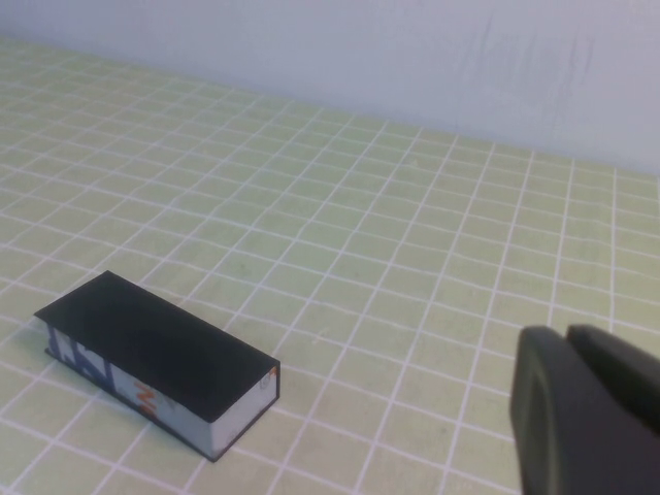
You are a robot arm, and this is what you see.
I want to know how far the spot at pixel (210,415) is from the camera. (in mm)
392 mm.

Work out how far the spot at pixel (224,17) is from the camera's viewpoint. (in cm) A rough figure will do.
87 cm.

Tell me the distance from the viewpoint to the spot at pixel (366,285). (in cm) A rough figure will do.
57 cm.

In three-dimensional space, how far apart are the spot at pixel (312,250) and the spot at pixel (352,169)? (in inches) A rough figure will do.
7 in.

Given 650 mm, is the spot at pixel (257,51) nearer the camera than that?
No.

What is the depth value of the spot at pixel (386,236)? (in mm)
636 mm.

